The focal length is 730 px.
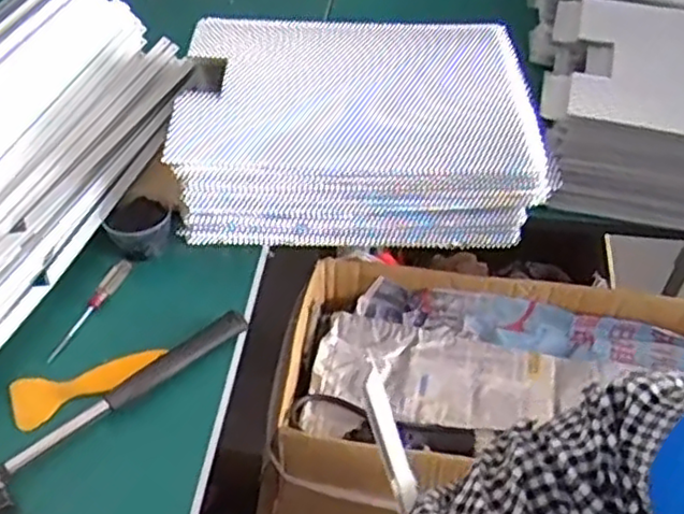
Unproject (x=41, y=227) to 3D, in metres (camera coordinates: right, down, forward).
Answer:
(-0.265, -0.026, 0.649)

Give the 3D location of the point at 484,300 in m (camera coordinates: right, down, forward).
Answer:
(0.172, 0.052, 0.869)

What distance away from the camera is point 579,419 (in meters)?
0.419

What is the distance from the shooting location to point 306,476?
0.714 metres

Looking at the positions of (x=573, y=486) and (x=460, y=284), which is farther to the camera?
(x=460, y=284)

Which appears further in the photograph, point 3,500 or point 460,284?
point 460,284

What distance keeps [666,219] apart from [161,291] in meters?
0.502

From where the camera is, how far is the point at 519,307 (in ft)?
2.810

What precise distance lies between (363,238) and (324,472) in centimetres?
23.1

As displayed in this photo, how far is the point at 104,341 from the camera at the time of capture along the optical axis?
0.666 meters

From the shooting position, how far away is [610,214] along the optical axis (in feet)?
2.425

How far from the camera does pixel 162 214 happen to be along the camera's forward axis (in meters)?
0.705

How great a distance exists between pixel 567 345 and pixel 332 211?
35.0 cm

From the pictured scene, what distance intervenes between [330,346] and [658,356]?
1.242ft

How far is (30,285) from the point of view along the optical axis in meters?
0.626

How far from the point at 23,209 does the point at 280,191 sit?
9.01 inches

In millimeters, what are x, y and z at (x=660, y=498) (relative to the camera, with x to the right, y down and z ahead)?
(157, 118, 353)

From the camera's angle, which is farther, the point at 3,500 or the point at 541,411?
the point at 541,411

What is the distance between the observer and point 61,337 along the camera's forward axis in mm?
643

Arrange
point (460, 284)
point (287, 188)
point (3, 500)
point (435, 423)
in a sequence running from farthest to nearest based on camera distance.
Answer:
point (460, 284)
point (435, 423)
point (287, 188)
point (3, 500)

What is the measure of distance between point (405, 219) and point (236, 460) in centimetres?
69.3

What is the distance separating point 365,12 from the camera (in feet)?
3.936

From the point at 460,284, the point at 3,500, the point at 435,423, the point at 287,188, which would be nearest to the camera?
the point at 3,500
